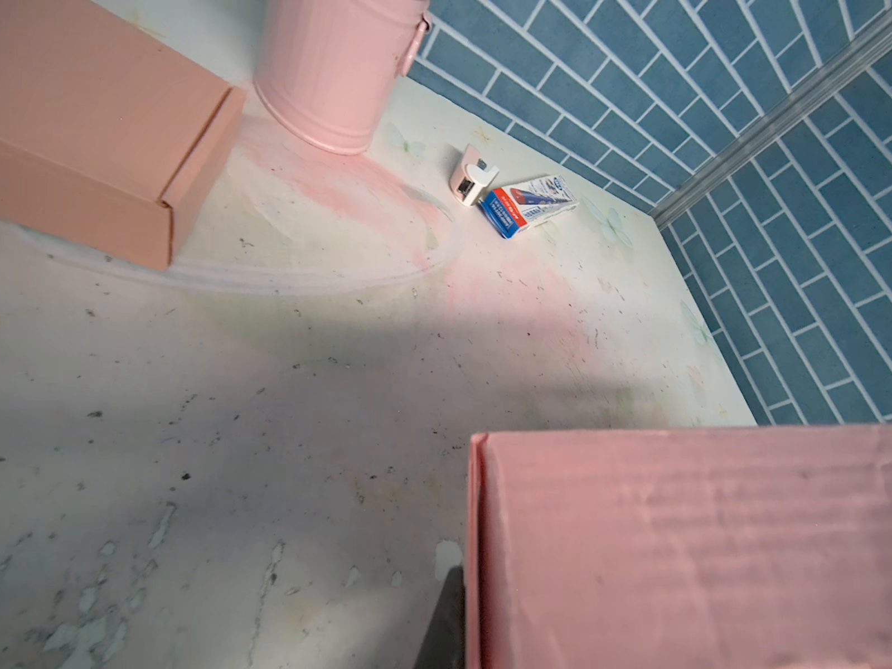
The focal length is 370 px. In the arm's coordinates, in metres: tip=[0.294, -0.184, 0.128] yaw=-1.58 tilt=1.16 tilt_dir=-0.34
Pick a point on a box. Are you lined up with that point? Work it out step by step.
Box: pixel (98, 124)
Spot straight below the gripper: (320, 609)
Gap right in the image ≈ -0.146 m
Gap up in the image ≈ 0.169 m
Image right, in the arm's axes = (cos(yaw), sin(yaw)) = (cos(-1.58), sin(-1.58)) = (-0.009, -1.000)
Image up, in the arm's axes = (-sin(yaw), cos(yaw)) = (1.000, -0.009)
Move = gap right × image right + gap up × image up = -0.146 × (-0.009, -1.000) + 0.169 × (1.000, -0.009) = (0.170, 0.144) m
Goal = tip + move = (0.294, -0.184) + (0.170, 0.144) = (0.464, -0.040) m
Length of the move = √(0.170² + 0.144²) = 0.223 m
Lined up (within 0.02 m)? 0.223 ≥ 0.02, so no
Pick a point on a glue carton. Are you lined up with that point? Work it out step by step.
Glue carton: pixel (518, 205)
Spot straight below the gripper: (320, 609)
Gap right in the image ≈ 0.132 m
Gap up in the image ≈ 0.361 m
Image right, in the arm's axes = (cos(yaw), sin(yaw)) = (cos(-1.58), sin(-1.58)) = (-0.009, -1.000)
Image up, in the arm's axes = (-sin(yaw), cos(yaw)) = (1.000, -0.009)
Move = gap right × image right + gap up × image up = 0.132 × (-0.009, -1.000) + 0.361 × (1.000, -0.009) = (0.360, -0.135) m
Goal = tip + move = (0.294, -0.184) + (0.360, -0.135) = (0.654, -0.319) m
Length of the move = √(0.360² + (-0.135)²) = 0.384 m
Lined up (within 0.02 m)? 0.384 ≥ 0.02, so no
